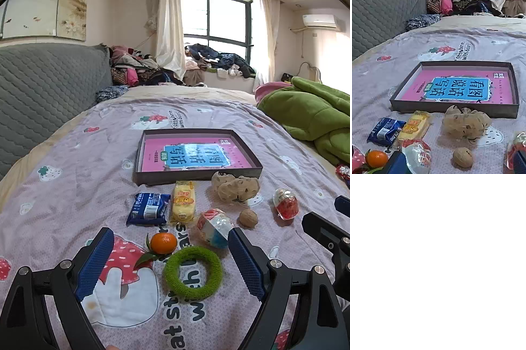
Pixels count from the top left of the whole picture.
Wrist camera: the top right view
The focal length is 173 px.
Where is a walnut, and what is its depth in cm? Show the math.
Location: (463, 157)
Endpoints: (452, 158), (473, 158)
Span in pixels = 473 - 452 = 21 px
Actual span ≈ 3.3 cm
Distance from the camera = focal length · actual span / span in pixels = 173 · 3.3 / 21 = 27.2 cm
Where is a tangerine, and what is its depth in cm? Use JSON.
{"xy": [377, 159], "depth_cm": 25.8}
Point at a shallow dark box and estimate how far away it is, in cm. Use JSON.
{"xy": [415, 105], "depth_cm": 39.1}
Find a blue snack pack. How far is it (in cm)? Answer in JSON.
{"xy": [385, 131], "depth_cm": 32.1}
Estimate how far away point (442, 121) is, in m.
0.297
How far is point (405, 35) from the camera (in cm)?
102.0
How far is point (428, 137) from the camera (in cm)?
32.6
